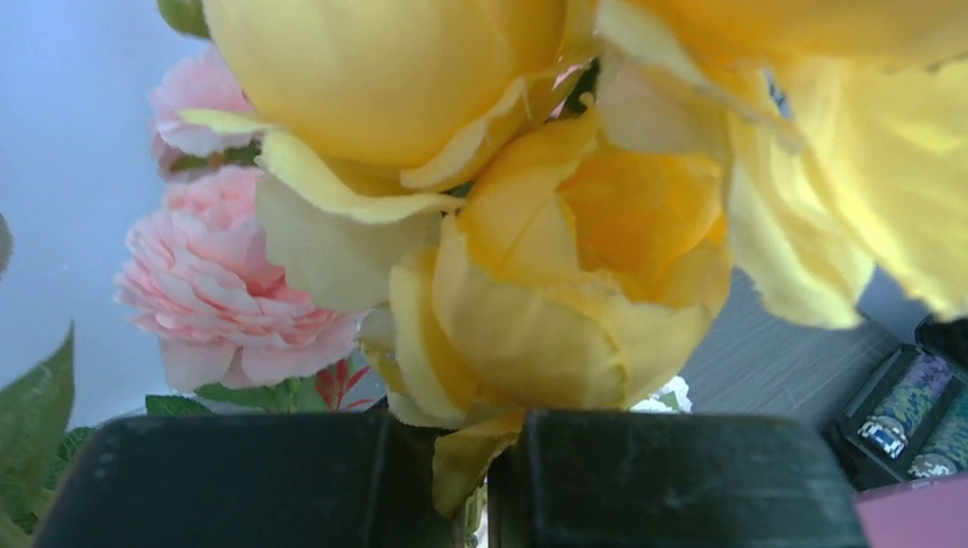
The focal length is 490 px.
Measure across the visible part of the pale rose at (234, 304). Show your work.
Actual span ~ 6.6 cm
Edges: (163, 201), (284, 378)
Apparent span = sqrt((284 - 163)**2 + (378 - 201)**2) = 214 px
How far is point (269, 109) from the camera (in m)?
0.066
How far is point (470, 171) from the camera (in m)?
0.067
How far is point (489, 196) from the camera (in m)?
0.065
